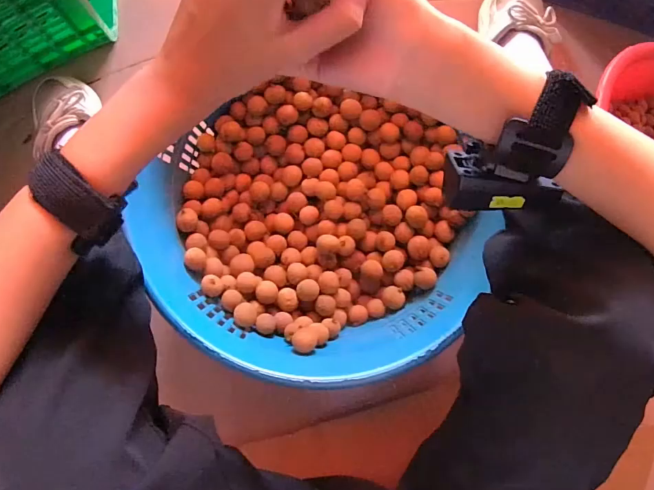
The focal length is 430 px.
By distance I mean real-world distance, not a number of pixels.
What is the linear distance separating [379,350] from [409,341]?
2.8cm

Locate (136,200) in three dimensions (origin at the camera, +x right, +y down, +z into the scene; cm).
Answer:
(-17.7, -4.3, 36.4)

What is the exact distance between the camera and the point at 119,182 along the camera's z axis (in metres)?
0.18

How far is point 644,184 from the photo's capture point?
16.3cm

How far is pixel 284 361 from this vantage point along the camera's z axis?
0.36 meters

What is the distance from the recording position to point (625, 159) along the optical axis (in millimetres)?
165

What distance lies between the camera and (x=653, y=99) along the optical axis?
0.49 metres

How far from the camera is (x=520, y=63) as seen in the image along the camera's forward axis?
0.40m

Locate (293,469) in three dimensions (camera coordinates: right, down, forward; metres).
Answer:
(-0.044, 0.261, 0.445)

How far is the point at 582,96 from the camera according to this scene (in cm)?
15.9

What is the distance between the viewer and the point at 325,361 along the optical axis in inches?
14.35

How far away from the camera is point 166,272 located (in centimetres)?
36.9

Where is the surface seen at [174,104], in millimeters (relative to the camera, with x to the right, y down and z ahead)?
(-75, -68, 188)
